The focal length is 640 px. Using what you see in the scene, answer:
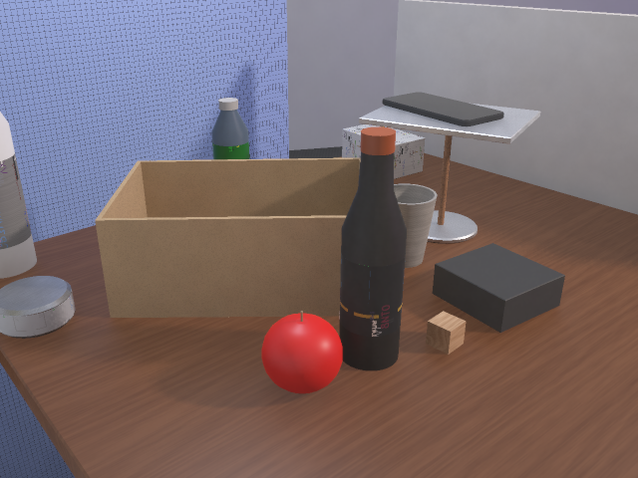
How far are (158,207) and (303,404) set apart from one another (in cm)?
40.0

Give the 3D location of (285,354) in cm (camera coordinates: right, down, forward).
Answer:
(-2.9, 10.1, 55.6)

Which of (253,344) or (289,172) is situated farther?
(289,172)

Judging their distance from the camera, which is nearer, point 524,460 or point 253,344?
point 524,460

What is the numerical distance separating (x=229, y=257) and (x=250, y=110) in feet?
2.87

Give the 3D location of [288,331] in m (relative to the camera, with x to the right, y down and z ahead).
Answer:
(-0.027, 0.082, 0.566)

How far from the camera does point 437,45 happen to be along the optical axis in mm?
1187

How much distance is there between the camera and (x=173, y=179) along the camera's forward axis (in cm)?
84.4

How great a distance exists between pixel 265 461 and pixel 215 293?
0.23 meters

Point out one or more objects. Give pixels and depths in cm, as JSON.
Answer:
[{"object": "can", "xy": [33, 307], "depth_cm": 65.8}, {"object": "block", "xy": [446, 332], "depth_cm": 64.4}]

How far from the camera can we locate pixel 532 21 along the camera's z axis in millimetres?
1036

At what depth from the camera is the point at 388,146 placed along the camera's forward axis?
546mm

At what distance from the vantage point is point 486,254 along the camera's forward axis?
766mm

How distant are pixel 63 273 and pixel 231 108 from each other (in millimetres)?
354

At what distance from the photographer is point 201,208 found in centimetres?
86.3

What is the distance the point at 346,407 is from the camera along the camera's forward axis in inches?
22.63

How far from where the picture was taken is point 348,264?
58.8 cm

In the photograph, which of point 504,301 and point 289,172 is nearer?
point 504,301
